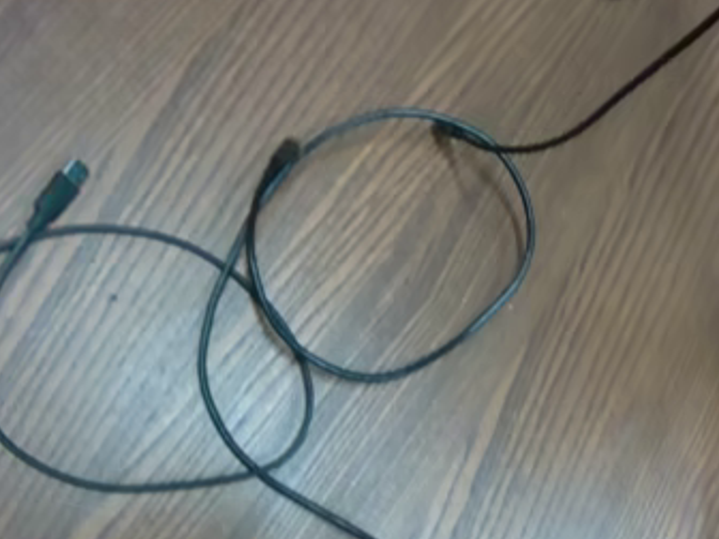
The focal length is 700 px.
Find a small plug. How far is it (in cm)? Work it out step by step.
Position in the image: (58, 193)
Edge pixels: (29, 230), (82, 163)
Size in the image = √((82 - 29)² + (230 - 163)²) = 85 px
Actual size ≈ 5.0 cm
Distance from the camera = focal length · actual size / size in the image = 700 · 5.0 / 85 = 41.2 cm
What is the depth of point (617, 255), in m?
0.50
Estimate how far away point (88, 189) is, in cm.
41.3
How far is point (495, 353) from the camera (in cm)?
46.2
